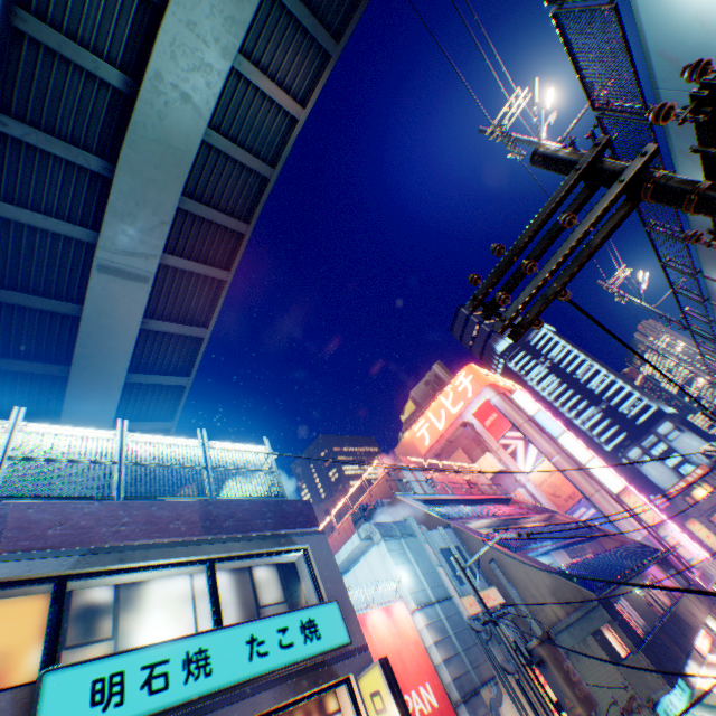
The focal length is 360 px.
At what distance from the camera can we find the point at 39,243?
1409 centimetres

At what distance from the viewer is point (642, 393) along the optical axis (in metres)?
75.2

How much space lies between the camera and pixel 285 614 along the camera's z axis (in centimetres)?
805

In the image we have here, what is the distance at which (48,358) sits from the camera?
1688 cm

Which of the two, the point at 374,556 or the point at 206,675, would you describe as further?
the point at 374,556

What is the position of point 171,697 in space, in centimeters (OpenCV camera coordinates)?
(-308, 562, 593)

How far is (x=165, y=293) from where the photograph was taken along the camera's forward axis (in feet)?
57.1

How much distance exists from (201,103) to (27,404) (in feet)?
53.8

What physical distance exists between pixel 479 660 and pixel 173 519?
36.2 ft

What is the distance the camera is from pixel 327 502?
71000 millimetres

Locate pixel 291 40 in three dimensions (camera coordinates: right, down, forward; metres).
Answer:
(-2.57, -12.24, 13.82)

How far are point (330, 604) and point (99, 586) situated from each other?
16.5 feet

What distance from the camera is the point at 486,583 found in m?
16.1

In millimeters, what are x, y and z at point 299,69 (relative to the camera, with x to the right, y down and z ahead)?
(-2381, -11681, 14516)

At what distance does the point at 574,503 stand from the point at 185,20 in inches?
1632

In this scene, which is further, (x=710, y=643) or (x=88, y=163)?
(x=710, y=643)

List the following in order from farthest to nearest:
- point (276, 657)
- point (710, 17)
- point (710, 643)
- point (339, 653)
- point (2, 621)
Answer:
point (710, 643)
point (339, 653)
point (276, 657)
point (2, 621)
point (710, 17)

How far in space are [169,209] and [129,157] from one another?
6.59 ft

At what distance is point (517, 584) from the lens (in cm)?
1678

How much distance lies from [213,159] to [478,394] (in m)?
38.0

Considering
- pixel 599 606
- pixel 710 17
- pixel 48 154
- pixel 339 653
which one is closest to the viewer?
pixel 710 17

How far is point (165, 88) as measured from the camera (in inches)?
466
